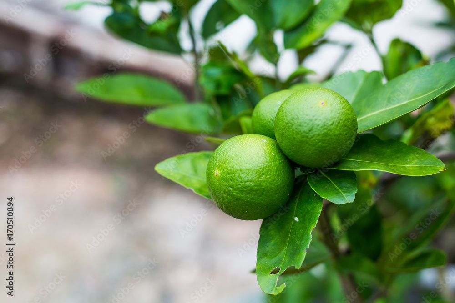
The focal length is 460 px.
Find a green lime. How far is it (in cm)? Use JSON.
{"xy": [249, 176], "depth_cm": 23.9}
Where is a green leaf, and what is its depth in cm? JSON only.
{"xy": [287, 236], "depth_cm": 24.3}
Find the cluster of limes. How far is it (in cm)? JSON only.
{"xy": [276, 147], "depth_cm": 25.2}
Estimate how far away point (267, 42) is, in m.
0.352
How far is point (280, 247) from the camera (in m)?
0.243
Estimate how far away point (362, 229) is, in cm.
36.5
